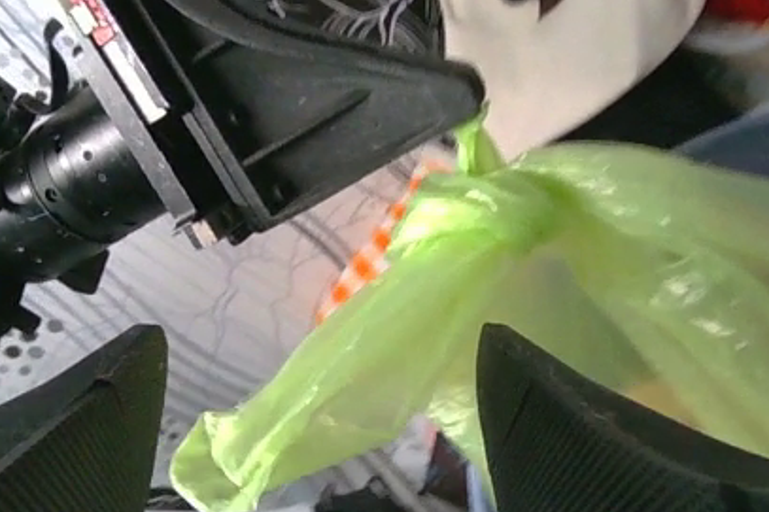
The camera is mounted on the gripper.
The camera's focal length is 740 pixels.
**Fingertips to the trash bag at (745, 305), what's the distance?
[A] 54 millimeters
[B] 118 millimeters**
B

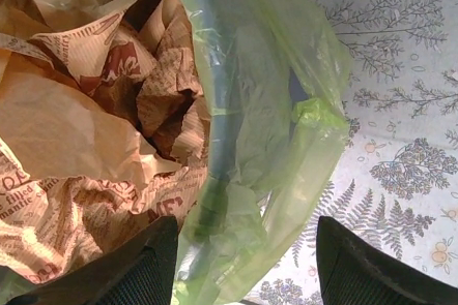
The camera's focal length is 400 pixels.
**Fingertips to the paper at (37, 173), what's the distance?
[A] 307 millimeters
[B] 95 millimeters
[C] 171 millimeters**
B

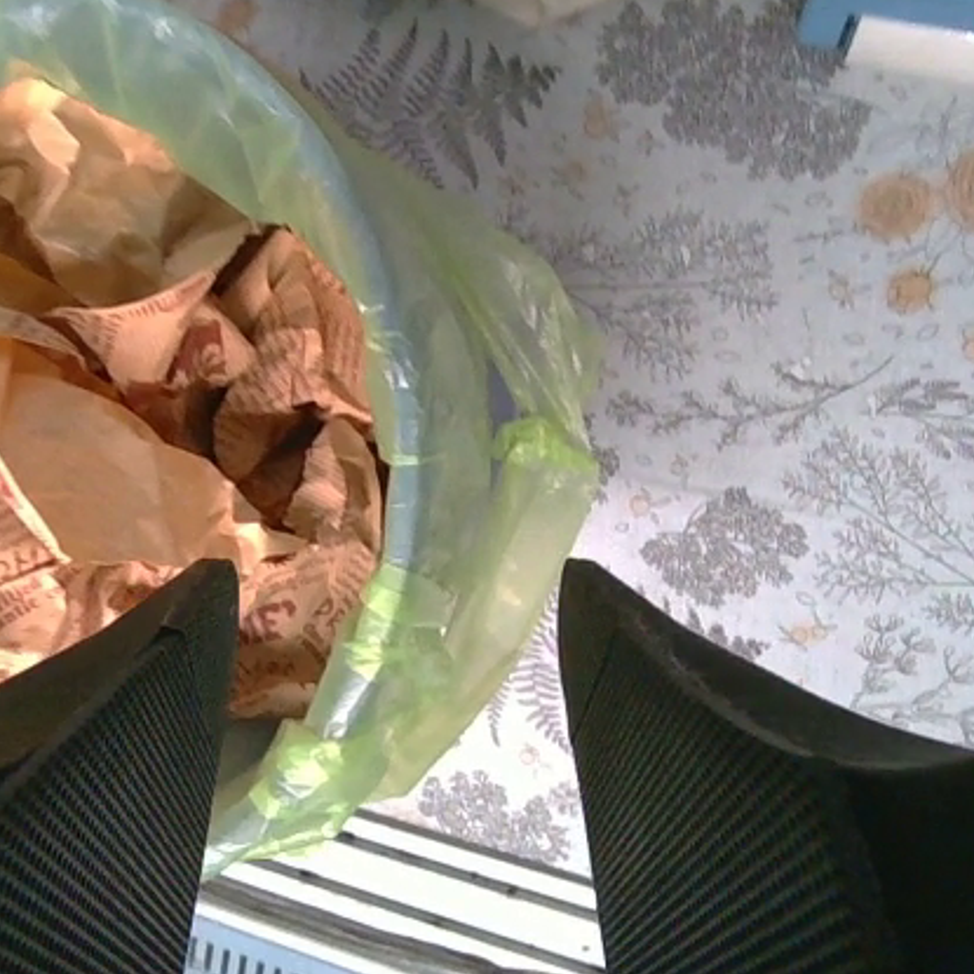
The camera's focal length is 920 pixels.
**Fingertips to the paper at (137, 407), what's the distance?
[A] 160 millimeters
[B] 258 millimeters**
A

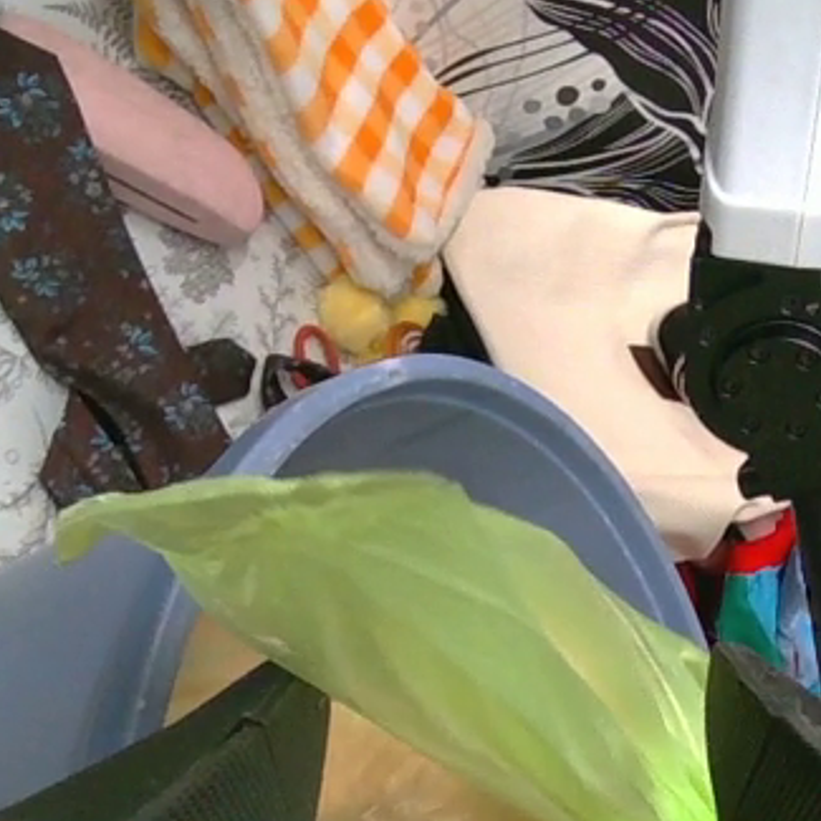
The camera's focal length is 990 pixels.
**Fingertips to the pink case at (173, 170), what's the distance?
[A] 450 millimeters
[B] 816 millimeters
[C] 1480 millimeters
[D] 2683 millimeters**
A

